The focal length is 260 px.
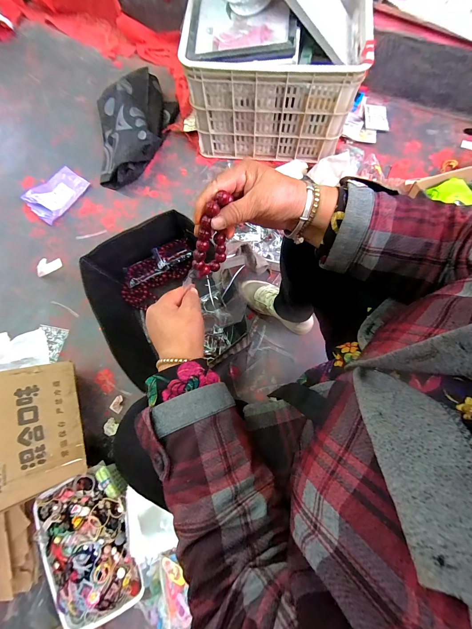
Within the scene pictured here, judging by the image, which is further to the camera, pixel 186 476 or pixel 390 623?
pixel 186 476

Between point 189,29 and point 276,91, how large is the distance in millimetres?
290

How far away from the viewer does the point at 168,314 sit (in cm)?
29.6

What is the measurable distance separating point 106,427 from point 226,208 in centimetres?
72.7

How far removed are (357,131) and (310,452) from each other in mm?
1149

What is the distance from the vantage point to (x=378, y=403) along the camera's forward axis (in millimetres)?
190

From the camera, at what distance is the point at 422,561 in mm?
119

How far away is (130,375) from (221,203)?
0.47 m

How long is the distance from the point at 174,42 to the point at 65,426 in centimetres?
156.5

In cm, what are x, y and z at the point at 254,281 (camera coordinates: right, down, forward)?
(5.7, -10.0, 80.5)

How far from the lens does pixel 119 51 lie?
45.56 inches

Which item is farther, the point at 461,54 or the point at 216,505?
the point at 461,54

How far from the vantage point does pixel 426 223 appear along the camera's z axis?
283mm

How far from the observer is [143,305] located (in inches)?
32.10

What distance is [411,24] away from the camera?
0.85 metres

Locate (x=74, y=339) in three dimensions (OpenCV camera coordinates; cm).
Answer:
(-49.7, 7.7, 81.0)

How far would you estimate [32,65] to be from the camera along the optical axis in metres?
1.19

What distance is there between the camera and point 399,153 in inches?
38.11

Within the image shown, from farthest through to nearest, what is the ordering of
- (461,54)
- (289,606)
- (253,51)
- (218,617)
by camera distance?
(461,54) > (253,51) > (218,617) > (289,606)

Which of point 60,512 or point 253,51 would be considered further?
point 253,51

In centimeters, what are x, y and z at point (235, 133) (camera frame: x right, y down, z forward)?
(-0.2, -60.2, 87.3)

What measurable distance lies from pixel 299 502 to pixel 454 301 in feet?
0.69

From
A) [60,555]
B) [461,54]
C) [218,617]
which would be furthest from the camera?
[461,54]
